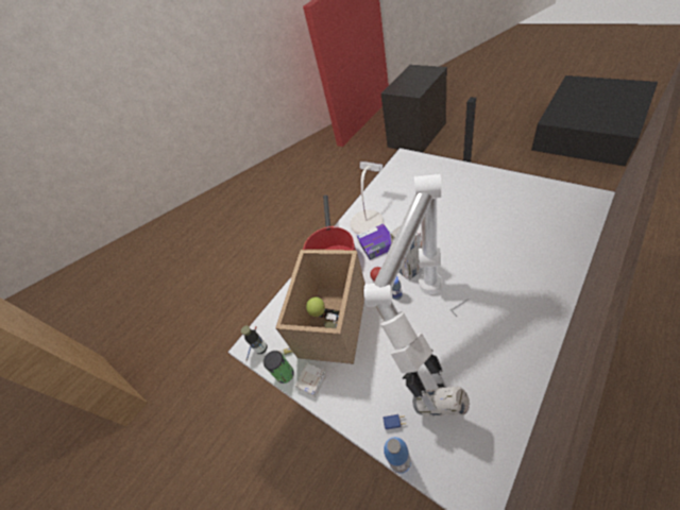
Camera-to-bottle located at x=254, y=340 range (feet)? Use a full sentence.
Looking through the camera, the bottle located at x=254, y=340 is about 3.9 feet away.

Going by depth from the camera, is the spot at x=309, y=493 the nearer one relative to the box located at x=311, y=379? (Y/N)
N

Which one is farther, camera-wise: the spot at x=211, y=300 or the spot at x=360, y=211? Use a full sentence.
Of the spot at x=211, y=300 and the spot at x=360, y=211, the camera is farther from the spot at x=211, y=300.

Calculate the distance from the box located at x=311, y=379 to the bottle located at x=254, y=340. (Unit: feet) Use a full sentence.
The distance separating the box located at x=311, y=379 and the bottle located at x=254, y=340 is roughly 0.8 feet.

